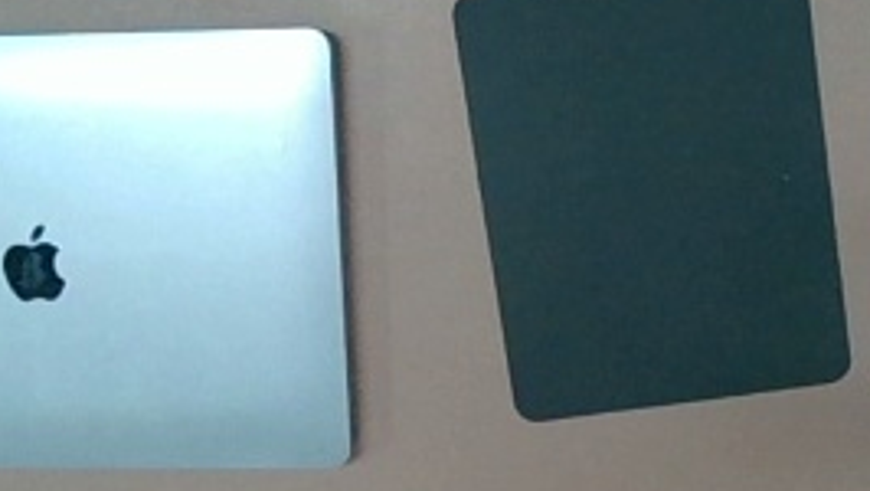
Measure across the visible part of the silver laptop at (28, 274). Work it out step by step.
Actual size: about 21.1 cm
Edge pixels: (22, 38), (34, 467)
Apparent size = sqrt((34 - 22)^2 + (467 - 38)^2) = 429 px
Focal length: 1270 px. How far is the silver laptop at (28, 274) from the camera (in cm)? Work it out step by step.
Distance from the camera = focal length * actual size / apparent size = 1270 * 21.1 / 429 = 62.5 cm
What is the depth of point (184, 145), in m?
0.599
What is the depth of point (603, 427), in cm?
62.3
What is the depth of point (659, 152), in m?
0.598
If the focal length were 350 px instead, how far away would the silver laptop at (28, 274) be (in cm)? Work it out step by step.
Distance from the camera = focal length * actual size / apparent size = 350 * 21.1 / 429 = 17.2 cm
